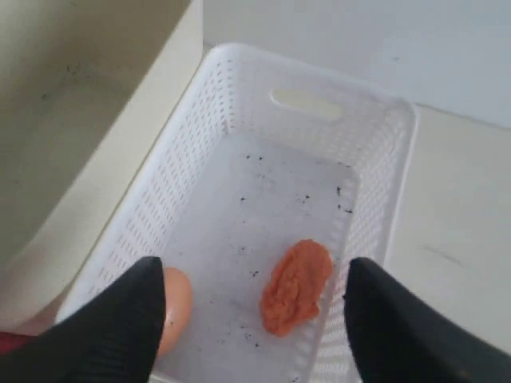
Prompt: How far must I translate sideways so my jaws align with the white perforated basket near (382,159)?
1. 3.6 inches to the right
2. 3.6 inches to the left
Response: 1

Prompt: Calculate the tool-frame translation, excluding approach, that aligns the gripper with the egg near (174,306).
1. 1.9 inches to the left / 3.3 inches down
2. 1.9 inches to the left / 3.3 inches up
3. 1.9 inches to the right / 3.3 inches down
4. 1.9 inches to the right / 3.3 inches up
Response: 1

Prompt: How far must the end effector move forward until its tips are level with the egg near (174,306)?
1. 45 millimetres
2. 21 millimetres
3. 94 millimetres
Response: 3

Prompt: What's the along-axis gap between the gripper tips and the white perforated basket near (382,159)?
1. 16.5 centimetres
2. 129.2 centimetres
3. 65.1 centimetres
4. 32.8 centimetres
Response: 1

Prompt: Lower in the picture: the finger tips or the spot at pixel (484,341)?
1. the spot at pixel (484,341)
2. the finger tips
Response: 1

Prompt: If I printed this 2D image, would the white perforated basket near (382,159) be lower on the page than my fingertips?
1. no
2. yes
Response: 1

